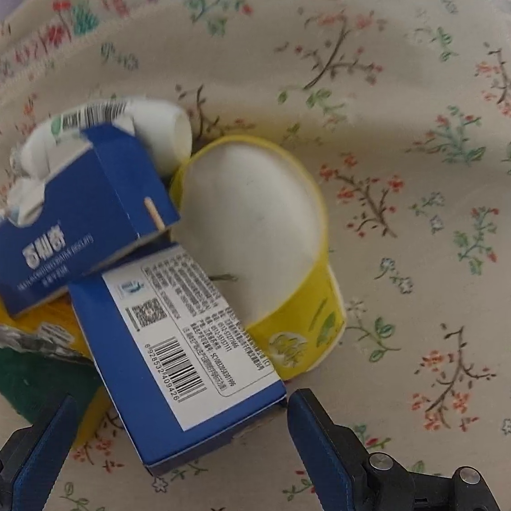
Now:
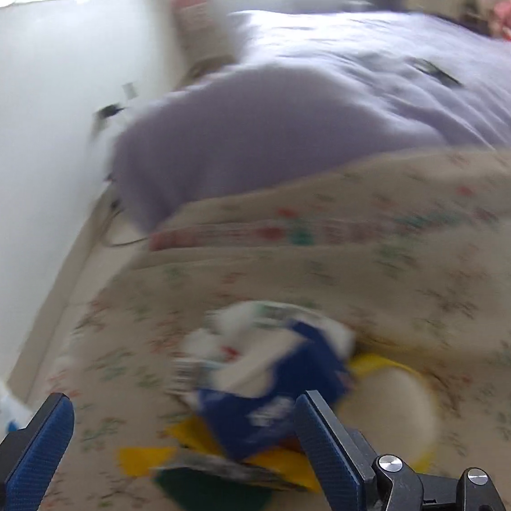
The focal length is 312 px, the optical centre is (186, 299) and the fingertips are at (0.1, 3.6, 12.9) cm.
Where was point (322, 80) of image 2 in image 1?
out of view
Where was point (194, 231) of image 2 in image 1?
out of view
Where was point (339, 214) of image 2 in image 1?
out of view
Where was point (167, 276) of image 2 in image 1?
out of view
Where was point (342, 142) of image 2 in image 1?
out of view
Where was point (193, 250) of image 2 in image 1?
out of view
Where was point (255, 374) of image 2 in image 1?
[40, 202]
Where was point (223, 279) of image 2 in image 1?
[25, 109]
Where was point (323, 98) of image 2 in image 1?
out of view
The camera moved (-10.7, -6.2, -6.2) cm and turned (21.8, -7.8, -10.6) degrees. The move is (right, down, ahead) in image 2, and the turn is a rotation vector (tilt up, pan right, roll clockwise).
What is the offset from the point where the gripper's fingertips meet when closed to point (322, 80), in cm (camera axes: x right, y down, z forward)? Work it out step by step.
Match in image 1: out of view, so can't triangulate
Depth by eye ≈ 20.2 cm
Right of the camera ≈ 11.8 cm
Down from the camera ≈ -19.0 cm
Offset = (right, down, depth) - fingertips = (11.8, -19.0, 20.2) - (0.1, 3.6, 12.9) = (11.7, -22.6, 7.3) cm
Between the fingers? no
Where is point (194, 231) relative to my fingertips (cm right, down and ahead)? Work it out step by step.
Match in image 1: out of view, so can't triangulate
Depth by eye ≈ 30.4 cm
Right of the camera = (x - centre x) · depth / focal length = (194 - 186) · 30.4 / 312 = 0.8 cm
Down from the camera = (y - centre y) · depth / focal length = (231 - 299) · 30.4 / 312 = -6.6 cm
Offset = (right, down, depth) - fingertips = (0.8, -6.6, 30.4) - (0.1, 3.6, 12.9) = (0.7, -10.2, 17.5) cm
Between the fingers? no
